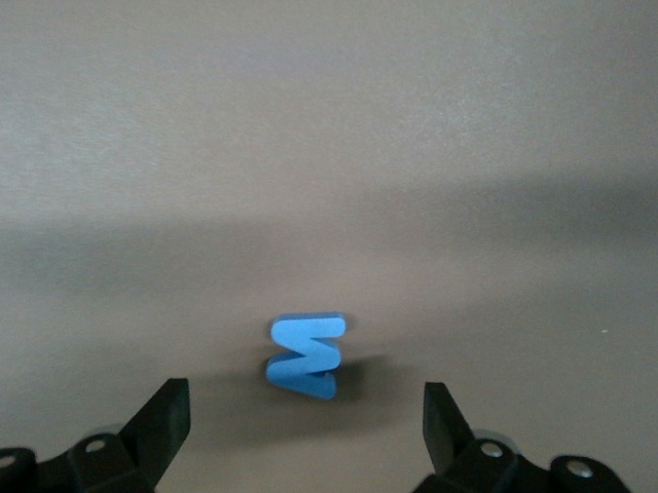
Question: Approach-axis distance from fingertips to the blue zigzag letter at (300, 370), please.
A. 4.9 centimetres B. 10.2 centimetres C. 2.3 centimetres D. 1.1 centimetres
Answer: D

